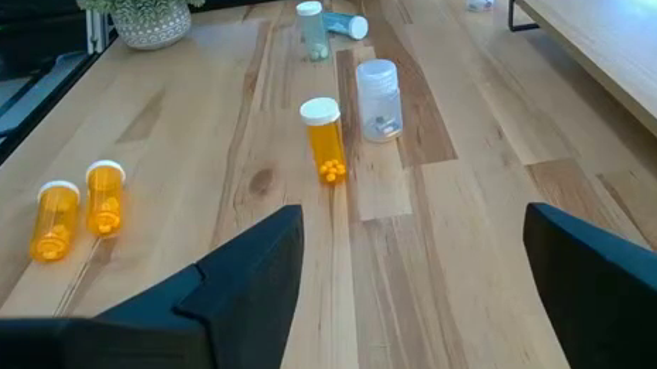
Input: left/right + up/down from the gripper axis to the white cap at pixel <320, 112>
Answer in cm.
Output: left: 5.1cm, then down: 3.4cm
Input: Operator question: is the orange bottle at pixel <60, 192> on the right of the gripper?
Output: no
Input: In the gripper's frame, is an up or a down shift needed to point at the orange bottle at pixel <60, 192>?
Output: down
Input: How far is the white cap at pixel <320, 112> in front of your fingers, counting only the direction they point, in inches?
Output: 8.1in
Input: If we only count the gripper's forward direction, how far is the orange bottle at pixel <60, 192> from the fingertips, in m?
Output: 0.205m
